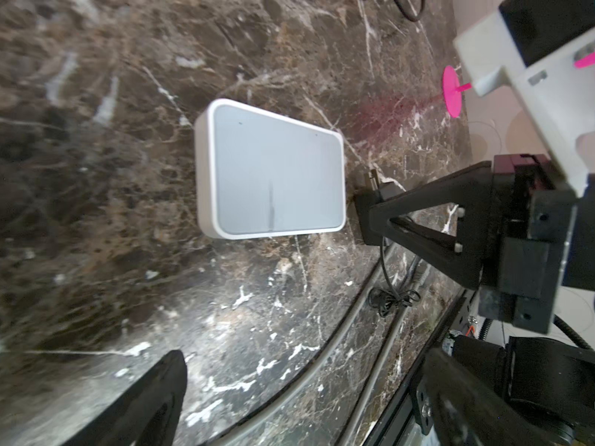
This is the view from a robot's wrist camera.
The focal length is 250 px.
farther from lens, pixel column 250, row 258 or pixel column 35, row 407	pixel column 250, row 258
measured distance the white switch @ column 276, row 174 to pixel column 278, row 273	6.6 cm
distance camera to the white switch @ column 276, row 174	15.1 cm
measured depth of pixel column 581, row 356	24.3 cm
